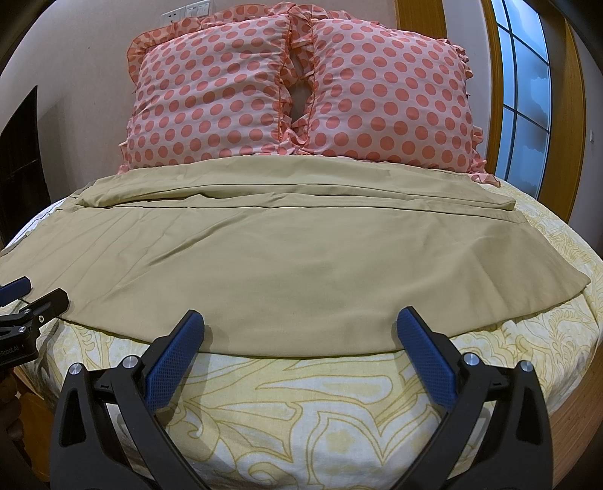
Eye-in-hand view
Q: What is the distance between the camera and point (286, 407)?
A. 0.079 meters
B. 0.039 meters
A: A
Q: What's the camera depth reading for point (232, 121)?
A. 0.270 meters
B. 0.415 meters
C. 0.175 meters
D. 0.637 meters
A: B
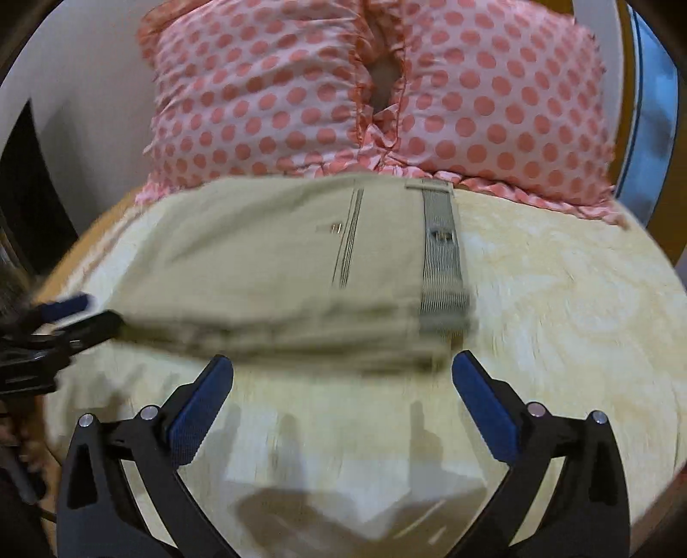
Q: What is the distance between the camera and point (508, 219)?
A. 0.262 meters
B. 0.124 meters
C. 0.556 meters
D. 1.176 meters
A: A
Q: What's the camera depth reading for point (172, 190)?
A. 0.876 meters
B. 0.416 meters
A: B
